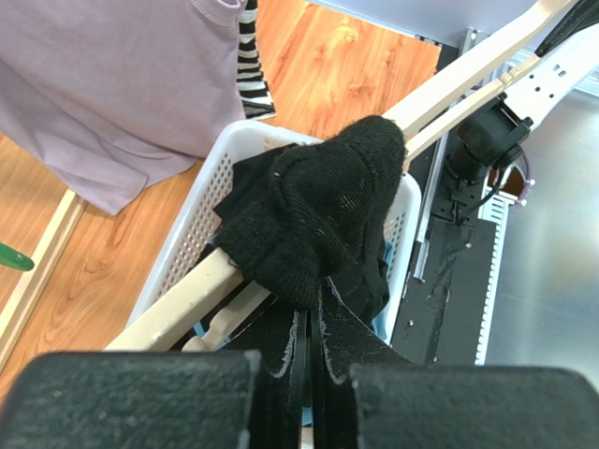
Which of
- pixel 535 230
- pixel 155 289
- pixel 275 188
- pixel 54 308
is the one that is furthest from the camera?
pixel 535 230

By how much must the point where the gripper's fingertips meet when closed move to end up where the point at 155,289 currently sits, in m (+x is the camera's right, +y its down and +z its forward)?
(-0.156, 0.050, 0.285)

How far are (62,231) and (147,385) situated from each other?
0.58 metres

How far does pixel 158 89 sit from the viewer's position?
444mm

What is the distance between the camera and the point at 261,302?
110 millimetres

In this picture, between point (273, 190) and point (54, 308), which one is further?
point (54, 308)

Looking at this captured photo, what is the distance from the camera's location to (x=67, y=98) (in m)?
0.44

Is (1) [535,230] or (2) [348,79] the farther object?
(2) [348,79]

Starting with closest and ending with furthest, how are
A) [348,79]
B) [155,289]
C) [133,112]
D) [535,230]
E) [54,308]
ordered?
1. [155,289]
2. [133,112]
3. [54,308]
4. [535,230]
5. [348,79]

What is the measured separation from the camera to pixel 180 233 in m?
0.46

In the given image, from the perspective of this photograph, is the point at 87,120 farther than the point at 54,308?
No

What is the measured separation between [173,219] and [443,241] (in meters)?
0.39

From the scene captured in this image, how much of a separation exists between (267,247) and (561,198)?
2.286 feet

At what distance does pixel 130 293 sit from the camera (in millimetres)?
533

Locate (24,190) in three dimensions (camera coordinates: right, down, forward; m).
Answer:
(-0.384, -0.048, 0.574)

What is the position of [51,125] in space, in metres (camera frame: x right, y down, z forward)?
(-0.292, -0.117, 0.484)

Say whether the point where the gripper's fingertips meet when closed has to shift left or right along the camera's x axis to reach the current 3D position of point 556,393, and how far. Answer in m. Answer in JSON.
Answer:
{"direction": "right", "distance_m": 0.017}

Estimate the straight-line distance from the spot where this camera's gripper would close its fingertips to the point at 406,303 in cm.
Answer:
44.1

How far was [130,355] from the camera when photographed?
0.113 ft

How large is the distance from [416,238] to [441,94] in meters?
0.51

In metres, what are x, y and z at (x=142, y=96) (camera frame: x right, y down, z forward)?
(-0.173, -0.142, 0.453)

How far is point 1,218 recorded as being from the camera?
0.56 m

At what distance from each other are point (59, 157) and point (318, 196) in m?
0.50

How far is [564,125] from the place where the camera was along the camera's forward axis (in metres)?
0.69

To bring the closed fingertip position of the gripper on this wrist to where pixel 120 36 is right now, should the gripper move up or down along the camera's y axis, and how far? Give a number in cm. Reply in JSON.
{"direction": "up", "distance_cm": 19.5}

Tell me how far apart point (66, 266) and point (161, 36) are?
0.33m

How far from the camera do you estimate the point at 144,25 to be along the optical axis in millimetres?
370
